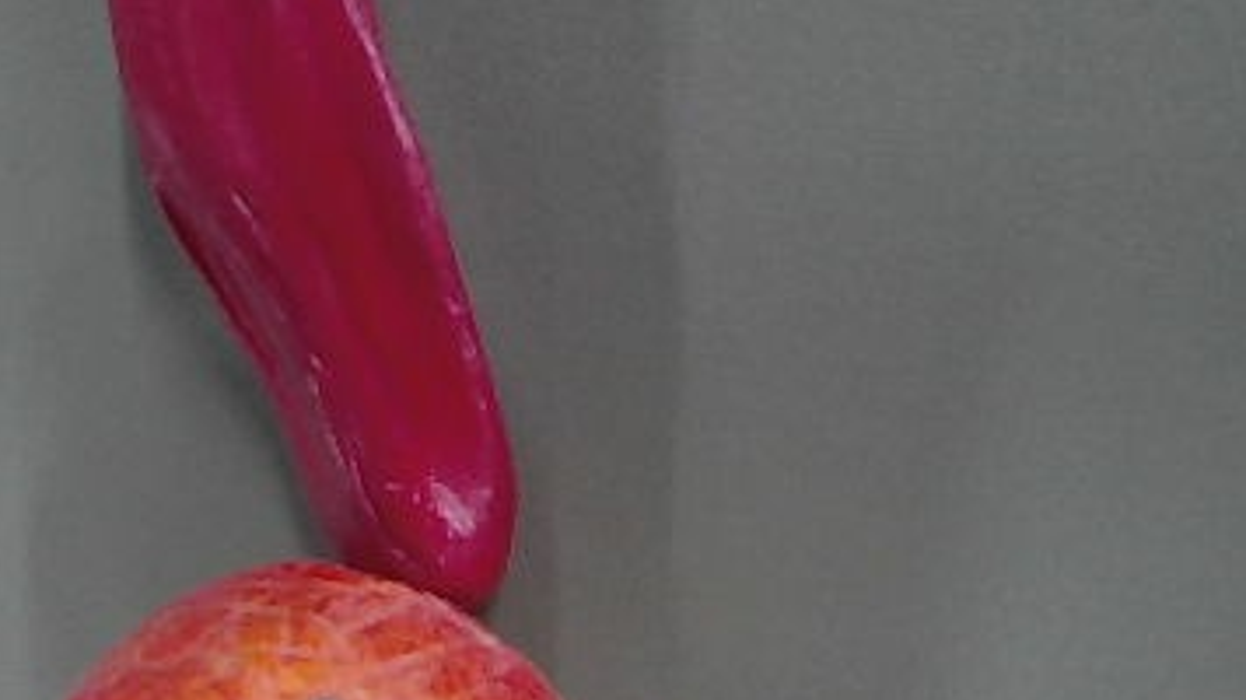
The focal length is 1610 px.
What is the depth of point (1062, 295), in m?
0.22
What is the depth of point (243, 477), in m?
0.24
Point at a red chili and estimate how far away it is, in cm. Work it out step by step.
Pixel: (285, 166)
Edges: (124, 75), (375, 23)
Span in pixels = √((375 - 124)² + (75 - 23)²) = 256 px
Actual span ≈ 3.2 cm
Distance from the camera = focal length × actual span / span in pixels = 1610 × 3.2 / 256 = 20.1 cm
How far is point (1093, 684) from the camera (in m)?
0.23
